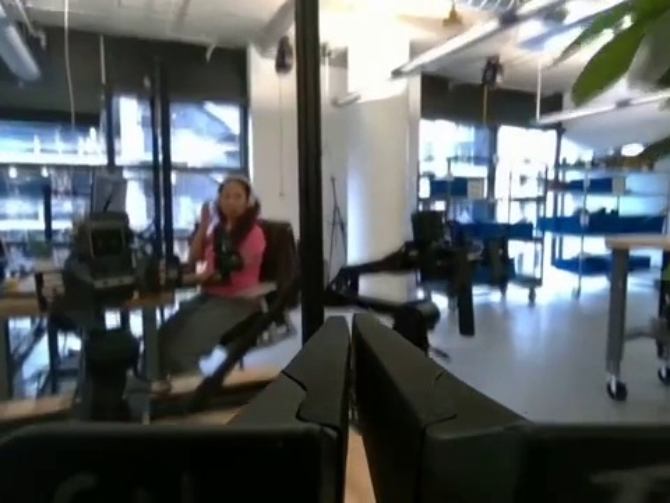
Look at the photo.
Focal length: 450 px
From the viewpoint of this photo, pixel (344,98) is 4.7 metres away.
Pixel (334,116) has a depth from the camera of 4.8 metres.
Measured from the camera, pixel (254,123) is 4.6 metres away.
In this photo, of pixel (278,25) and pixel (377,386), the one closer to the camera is pixel (377,386).
